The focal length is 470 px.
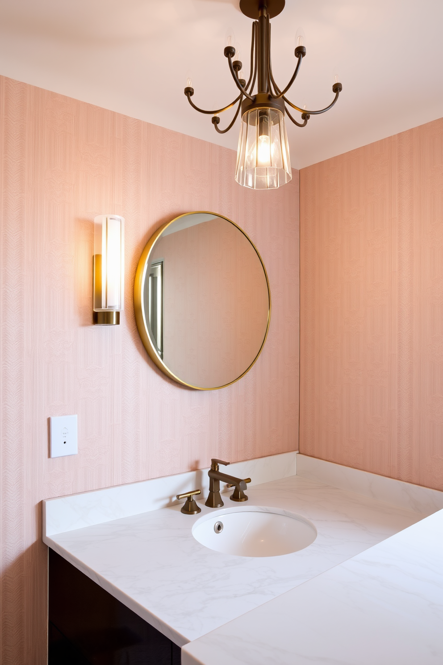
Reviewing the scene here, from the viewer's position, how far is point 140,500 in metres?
1.61

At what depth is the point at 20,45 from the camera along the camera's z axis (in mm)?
1320

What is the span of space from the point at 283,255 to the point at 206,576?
4.50 feet

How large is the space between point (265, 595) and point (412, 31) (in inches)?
58.3

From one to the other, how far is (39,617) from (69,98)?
5.29ft

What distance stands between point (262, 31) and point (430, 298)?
106 cm

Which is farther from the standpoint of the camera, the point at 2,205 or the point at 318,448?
the point at 318,448

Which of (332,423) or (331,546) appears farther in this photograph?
(332,423)

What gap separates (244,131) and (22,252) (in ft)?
2.54

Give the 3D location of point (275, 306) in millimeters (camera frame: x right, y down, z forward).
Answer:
(240, -114, 2062)

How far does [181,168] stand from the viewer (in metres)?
1.76

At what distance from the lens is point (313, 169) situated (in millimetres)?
2111

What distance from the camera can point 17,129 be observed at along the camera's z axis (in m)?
1.38

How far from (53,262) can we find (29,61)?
23.2 inches

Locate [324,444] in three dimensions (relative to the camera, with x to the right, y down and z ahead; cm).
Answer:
(45, 49, 204)

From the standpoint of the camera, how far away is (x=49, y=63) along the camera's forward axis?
1.40 metres

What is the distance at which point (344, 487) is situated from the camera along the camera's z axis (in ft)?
6.30

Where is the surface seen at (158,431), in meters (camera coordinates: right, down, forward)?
(-0.23, 0.36, 1.67)

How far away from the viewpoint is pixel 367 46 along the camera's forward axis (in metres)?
1.32

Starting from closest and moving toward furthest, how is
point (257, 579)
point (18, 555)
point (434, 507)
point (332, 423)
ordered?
point (257, 579) → point (18, 555) → point (434, 507) → point (332, 423)

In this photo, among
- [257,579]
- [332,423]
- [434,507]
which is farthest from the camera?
[332,423]

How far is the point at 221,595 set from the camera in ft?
3.53

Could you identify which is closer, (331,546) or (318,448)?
(331,546)
